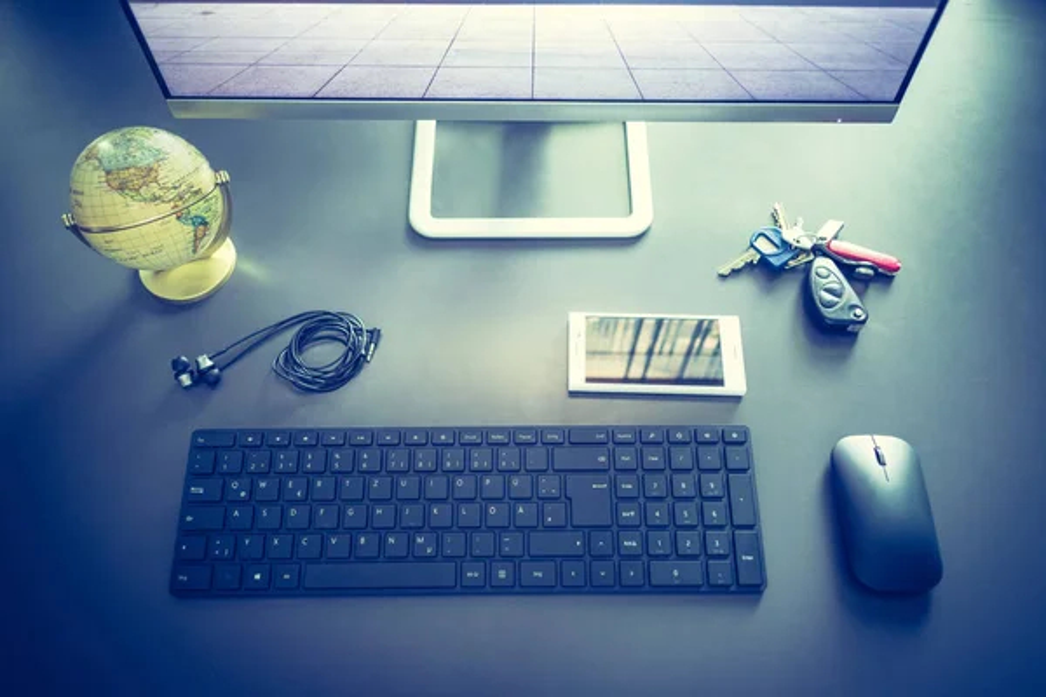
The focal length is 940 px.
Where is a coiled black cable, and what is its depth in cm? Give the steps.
Position in the image: (307, 338)
Opposite edges: (211, 356), (377, 345)
Size in the image = sqrt((377 - 211)**2 + (356 - 345)**2) = 166 px
Real size ~ 12.0 cm
Depth = focal length * real size / size in the image = 940 * 12.0 / 166 = 68.0 cm
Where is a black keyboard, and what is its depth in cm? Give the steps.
Position in the image: (464, 509)
Opposite edges: (182, 514), (757, 509)
Size in the image = sqrt((757 - 182)**2 + (514 - 509)**2) = 575 px
Real size ~ 38.1 cm
Depth = focal length * real size / size in the image = 940 * 38.1 / 575 = 62.3 cm
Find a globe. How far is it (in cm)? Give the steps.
Position in the image: (154, 211)
Opposite edges: (89, 145), (224, 283)
Size in the image = sqrt((224 - 89)**2 + (283 - 145)**2) = 193 px
Real size ~ 13.0 cm
Depth = focal length * real size / size in the image = 940 * 13.0 / 193 = 63.3 cm
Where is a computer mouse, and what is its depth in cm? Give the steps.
Position in the image: (886, 514)
Opposite edges: (862, 436), (909, 591)
Size in the image = sqrt((909 - 862)**2 + (591 - 436)**2) = 162 px
Real size ~ 10.4 cm
Depth = focal length * real size / size in the image = 940 * 10.4 / 162 = 60.3 cm
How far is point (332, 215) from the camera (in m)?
0.74
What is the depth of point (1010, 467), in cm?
64.0
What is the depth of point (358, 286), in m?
0.70
